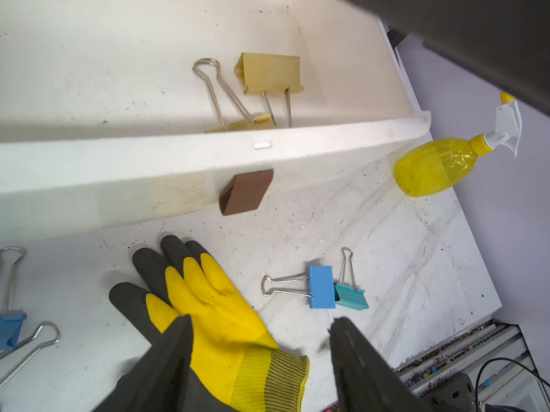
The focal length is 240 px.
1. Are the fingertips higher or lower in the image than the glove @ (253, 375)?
higher
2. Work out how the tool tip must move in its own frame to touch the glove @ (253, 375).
13 millimeters left, 176 millimeters down and 78 millimeters forward
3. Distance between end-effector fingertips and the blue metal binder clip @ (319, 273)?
249 millimeters
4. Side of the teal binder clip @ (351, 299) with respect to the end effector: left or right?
right
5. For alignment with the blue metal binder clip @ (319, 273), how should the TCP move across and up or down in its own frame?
73 millimeters right and 151 millimeters down
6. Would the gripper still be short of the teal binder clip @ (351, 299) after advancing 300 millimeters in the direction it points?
no
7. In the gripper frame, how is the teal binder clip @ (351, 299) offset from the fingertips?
118 millimeters right, 185 millimeters down and 174 millimeters forward
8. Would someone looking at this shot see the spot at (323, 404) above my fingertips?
no
